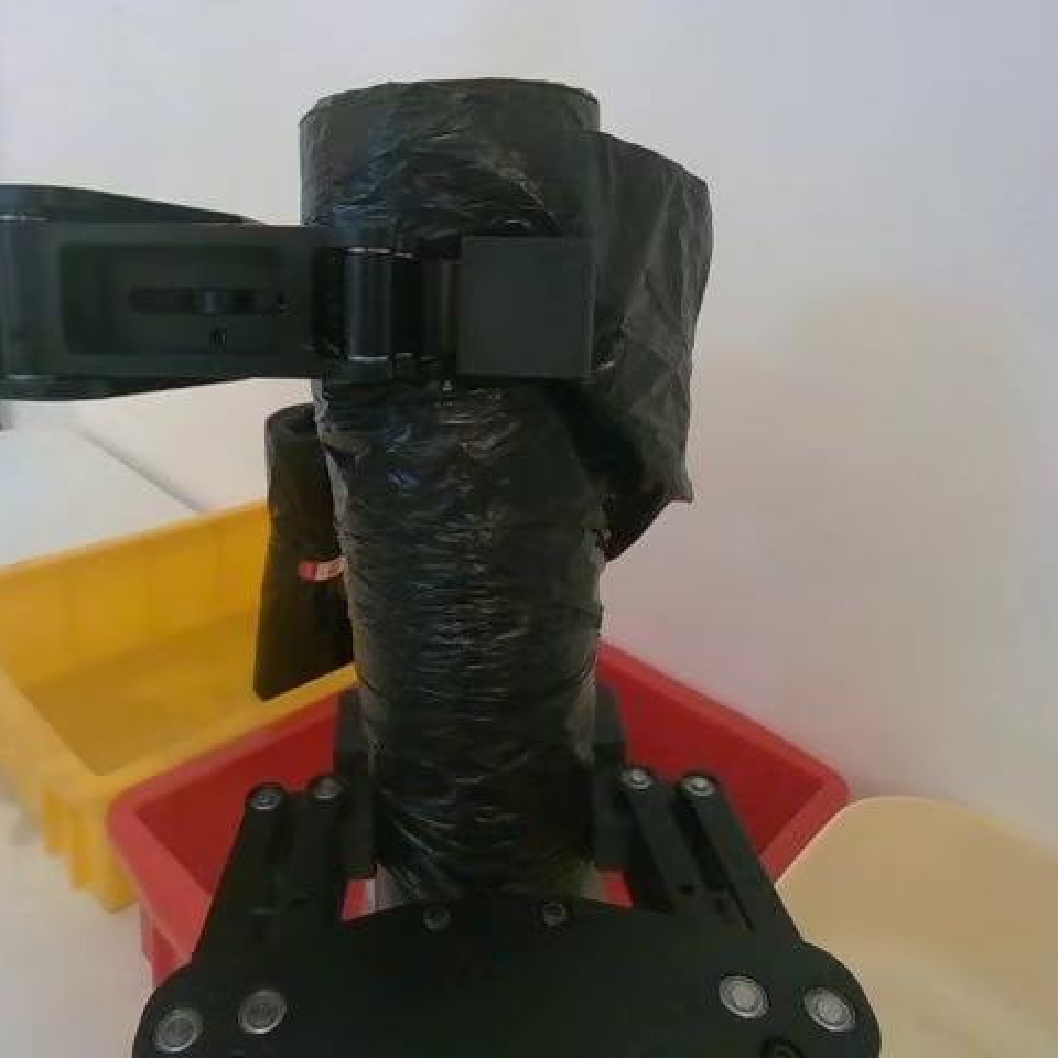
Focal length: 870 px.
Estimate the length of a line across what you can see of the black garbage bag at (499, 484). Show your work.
Actual size ≈ 5.6 cm
Endpoints: (336, 495), (684, 473)
Apparent size = √((684 − 336)² + (495 − 473)²) = 349 px
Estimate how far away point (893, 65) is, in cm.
29.9
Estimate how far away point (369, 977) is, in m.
0.10
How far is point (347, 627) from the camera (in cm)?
44.0
